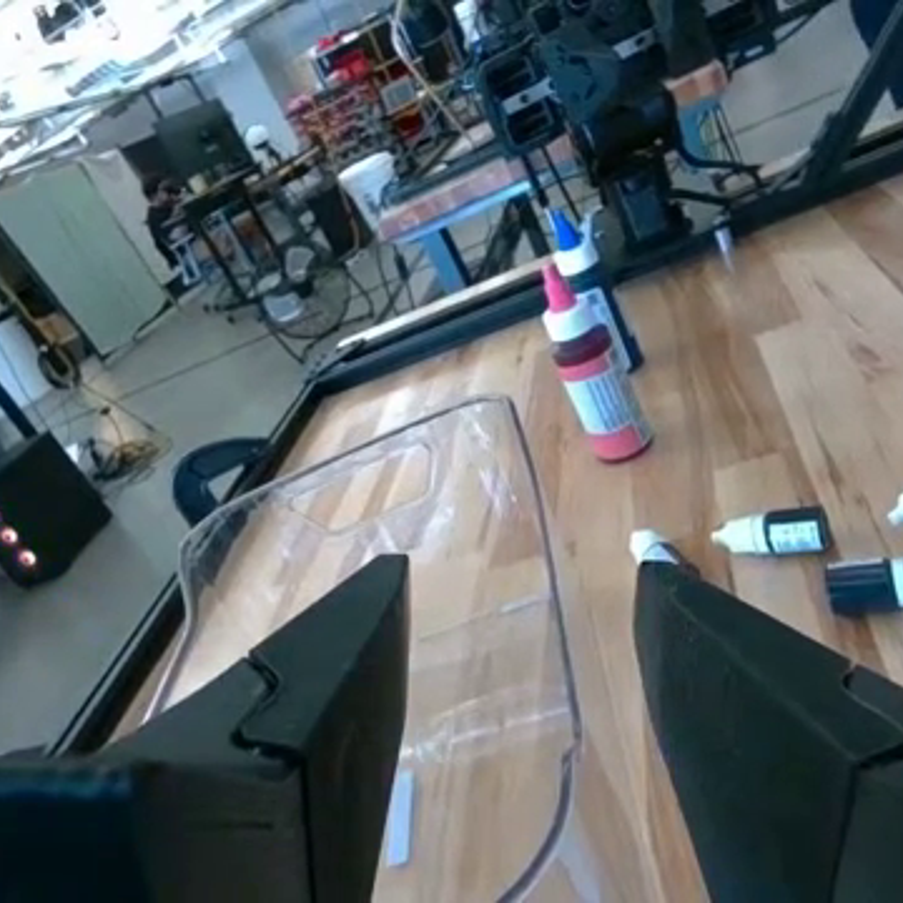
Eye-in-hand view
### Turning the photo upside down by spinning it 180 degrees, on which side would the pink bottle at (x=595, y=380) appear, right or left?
left

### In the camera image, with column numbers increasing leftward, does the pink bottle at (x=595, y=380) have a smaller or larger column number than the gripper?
smaller

